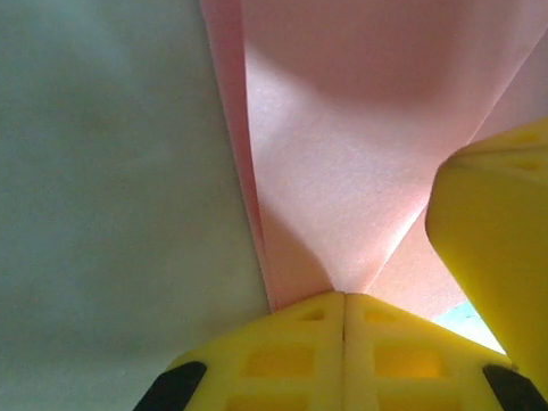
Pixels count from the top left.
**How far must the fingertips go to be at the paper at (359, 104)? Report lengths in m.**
0.046m

